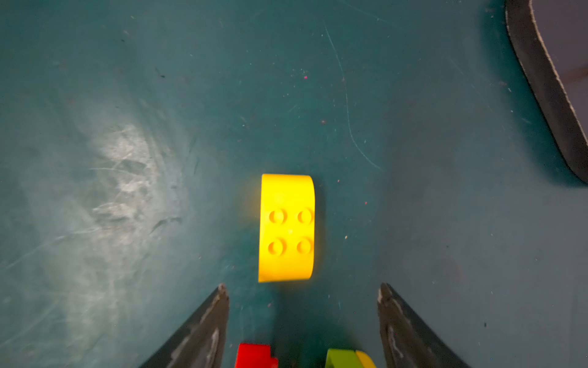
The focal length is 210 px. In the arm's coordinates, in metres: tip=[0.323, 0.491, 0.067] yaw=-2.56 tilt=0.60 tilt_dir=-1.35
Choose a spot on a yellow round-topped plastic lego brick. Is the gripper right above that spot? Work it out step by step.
Yellow round-topped plastic lego brick: pixel (286, 227)
Going straight down, the gripper lands at: (289, 279)
Offset right in the picture ~ -0.002 m
Offset up in the picture ~ 0.028 m
Picture right, in the arm's axes = (cos(yaw), sin(yaw)) = (cos(-2.56), sin(-2.56)) = (-0.836, -0.549)
Picture up, in the arm's axes = (-sin(yaw), cos(yaw)) = (0.549, -0.836)
Move = offset right * picture right + offset up * picture up = -0.002 * (-0.836, -0.549) + 0.028 * (0.549, -0.836) = (0.017, -0.022) m
Goal = tip + move = (0.323, 0.491) + (0.017, -0.022) = (0.340, 0.469) m
Distance to move = sqrt(0.017**2 + (-0.022)**2) = 0.028 m
Lined up (within 0.02 m)? 0.028 >= 0.02, so no
